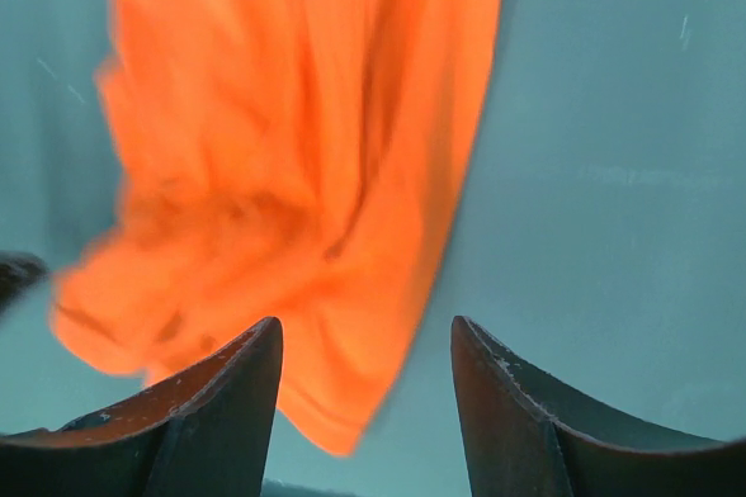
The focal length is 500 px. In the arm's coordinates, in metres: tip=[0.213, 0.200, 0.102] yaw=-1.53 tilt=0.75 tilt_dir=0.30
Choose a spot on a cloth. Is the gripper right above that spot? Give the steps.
Cloth: pixel (294, 93)
Where the gripper would land: (410, 275)
Error right in the image ≈ -0.053 m
Error up in the image ≈ 0.082 m
Image right, in the arm's axes = (cos(yaw), sin(yaw)) = (cos(-1.53), sin(-1.53)) = (0.041, -0.999)
Image up, in the arm's axes = (-sin(yaw), cos(yaw)) = (0.999, 0.041)
Move = error right × image right + error up × image up = -0.053 × (0.041, -0.999) + 0.082 × (0.999, 0.041) = (0.080, 0.056) m
Goal = tip + move = (0.213, 0.200) + (0.080, 0.056) = (0.293, 0.256) m
Distance to move = √(0.080² + 0.056²) = 0.098 m
Lined up (within 0.02 m)? 0.098 ≥ 0.02, so no
